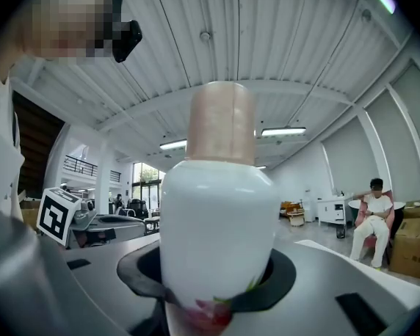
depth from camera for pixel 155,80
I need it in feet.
4.3 feet

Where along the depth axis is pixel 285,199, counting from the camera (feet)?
15.7 feet

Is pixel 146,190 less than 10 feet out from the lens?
no

